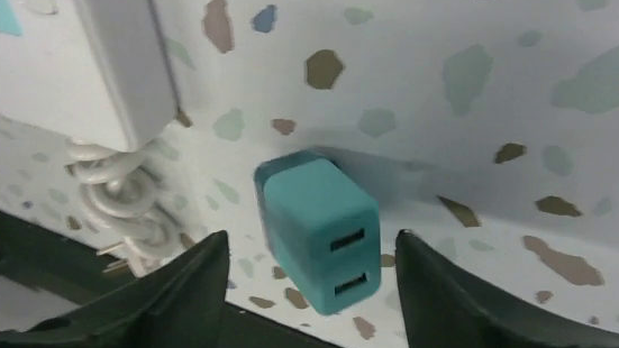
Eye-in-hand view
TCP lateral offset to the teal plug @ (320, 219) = 0.3 centimetres to the right.
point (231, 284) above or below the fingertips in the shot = Below.
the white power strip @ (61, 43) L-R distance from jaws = 8.1 centimetres to the left.
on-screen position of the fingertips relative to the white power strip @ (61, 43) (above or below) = Below.
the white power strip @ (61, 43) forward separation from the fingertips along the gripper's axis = 4.5 centimetres.
